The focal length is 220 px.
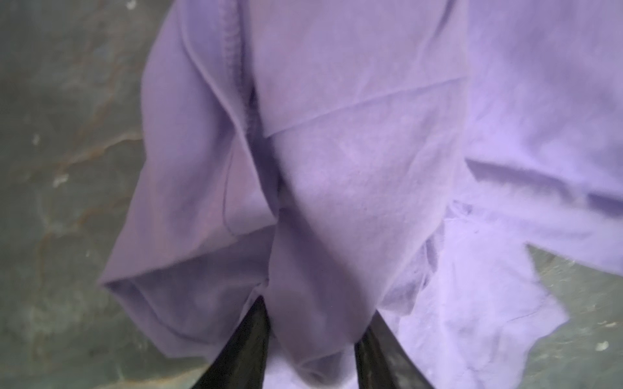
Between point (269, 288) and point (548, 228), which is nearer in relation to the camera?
point (269, 288)

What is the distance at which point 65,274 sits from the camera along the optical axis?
0.266 ft

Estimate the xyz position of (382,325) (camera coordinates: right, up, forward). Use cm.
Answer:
(2.4, -4.4, 7.3)

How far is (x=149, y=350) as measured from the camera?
3.53 inches

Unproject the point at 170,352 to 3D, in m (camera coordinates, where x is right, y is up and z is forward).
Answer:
(-0.057, -0.063, 0.089)

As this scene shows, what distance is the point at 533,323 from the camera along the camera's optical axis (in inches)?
5.56

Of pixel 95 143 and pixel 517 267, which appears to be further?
pixel 517 267

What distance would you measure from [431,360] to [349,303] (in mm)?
88

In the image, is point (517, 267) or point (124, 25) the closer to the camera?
point (124, 25)

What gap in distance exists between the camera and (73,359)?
0.083 m

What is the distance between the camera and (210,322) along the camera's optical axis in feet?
0.296

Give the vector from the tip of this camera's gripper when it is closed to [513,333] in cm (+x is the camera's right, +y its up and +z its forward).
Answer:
(12.7, -3.5, 4.2)

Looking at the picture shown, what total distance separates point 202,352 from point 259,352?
3.3cm

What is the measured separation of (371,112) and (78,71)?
10.5cm

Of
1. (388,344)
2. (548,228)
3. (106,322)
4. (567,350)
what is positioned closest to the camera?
(388,344)

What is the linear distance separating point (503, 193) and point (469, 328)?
3.01 inches

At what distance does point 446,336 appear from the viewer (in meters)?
0.119

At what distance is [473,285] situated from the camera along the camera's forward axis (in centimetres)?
11.9

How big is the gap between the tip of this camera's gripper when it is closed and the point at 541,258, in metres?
0.146

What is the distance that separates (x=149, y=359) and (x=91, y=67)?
0.109m

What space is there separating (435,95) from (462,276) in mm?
96

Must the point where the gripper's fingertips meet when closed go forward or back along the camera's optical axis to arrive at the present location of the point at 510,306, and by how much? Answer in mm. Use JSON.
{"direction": "forward", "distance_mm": 36}

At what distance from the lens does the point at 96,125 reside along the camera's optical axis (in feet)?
0.265

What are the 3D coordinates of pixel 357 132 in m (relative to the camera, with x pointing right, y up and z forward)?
(0.014, 0.015, 0.066)

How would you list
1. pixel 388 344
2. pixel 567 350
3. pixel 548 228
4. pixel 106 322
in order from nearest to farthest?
1. pixel 388 344
2. pixel 106 322
3. pixel 548 228
4. pixel 567 350

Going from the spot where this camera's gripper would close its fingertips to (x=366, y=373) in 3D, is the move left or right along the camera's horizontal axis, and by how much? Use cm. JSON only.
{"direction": "right", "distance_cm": 1.9}

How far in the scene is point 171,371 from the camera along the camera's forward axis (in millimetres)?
92
